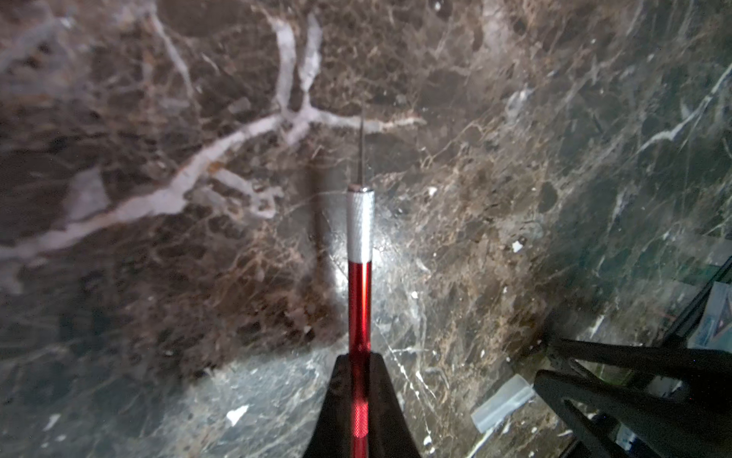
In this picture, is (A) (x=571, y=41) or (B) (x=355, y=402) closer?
(B) (x=355, y=402)

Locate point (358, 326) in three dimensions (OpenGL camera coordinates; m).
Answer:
(0.000, -0.030, -0.079)

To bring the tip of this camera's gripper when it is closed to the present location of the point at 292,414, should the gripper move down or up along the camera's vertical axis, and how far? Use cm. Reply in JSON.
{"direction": "down", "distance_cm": 2.4}

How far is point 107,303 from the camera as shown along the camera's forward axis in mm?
73

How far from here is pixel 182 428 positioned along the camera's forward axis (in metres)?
0.090

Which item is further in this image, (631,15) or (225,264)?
(631,15)

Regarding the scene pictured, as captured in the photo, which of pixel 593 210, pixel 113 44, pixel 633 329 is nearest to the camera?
pixel 113 44

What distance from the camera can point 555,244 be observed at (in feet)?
0.506

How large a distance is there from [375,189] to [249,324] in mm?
64

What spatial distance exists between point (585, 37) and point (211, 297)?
0.195m

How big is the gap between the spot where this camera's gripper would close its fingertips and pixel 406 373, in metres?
0.045

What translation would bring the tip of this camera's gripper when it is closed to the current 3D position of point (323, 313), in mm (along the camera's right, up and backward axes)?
(-14, 17, -6)

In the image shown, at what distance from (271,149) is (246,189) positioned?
14 millimetres

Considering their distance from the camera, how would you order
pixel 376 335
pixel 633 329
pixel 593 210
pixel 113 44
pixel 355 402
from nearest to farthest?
pixel 113 44 → pixel 355 402 → pixel 376 335 → pixel 593 210 → pixel 633 329

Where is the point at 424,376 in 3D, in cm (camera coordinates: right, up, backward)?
(3.4, -7.5, -13.4)

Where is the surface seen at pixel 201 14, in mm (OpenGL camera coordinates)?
(-41, 51, -67)

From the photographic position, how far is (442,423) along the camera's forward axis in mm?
150

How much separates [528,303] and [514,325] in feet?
0.051

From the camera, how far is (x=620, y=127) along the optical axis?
6.05 inches

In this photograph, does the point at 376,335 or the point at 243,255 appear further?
the point at 376,335

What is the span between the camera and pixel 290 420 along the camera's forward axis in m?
0.107

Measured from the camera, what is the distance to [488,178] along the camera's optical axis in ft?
0.395

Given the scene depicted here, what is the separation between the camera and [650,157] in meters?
0.176

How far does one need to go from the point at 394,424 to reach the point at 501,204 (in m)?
0.105

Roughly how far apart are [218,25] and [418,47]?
0.064 metres

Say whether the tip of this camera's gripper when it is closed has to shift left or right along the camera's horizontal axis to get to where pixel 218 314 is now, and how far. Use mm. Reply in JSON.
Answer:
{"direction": "left", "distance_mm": 47}

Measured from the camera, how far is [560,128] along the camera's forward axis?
0.434ft
